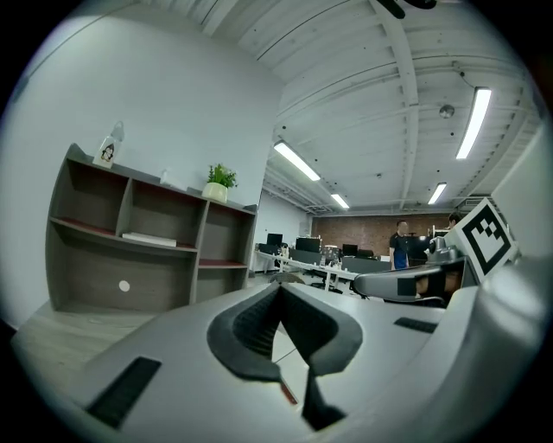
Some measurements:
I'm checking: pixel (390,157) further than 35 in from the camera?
Yes
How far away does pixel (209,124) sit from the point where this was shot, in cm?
Around 57.5 cm.
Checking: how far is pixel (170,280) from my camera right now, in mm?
It's roughly 459 mm from the lens.
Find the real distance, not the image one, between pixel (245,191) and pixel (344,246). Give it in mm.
They're about 4653 mm apart.
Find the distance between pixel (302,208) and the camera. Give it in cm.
Roughly 509.2 cm from the viewpoint.
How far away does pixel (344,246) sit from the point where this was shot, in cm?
Roughly 440.9 cm.
